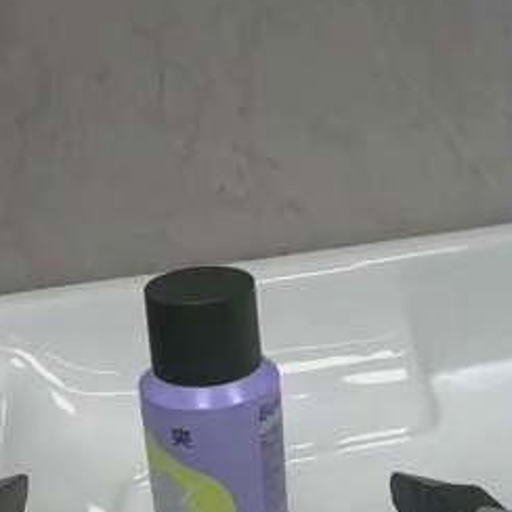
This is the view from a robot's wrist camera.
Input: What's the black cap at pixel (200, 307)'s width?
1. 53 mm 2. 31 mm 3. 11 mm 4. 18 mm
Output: 2.
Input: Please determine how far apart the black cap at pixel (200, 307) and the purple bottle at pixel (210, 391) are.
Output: 25 mm
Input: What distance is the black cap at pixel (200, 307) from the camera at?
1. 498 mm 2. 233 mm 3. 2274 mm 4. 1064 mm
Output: 2.
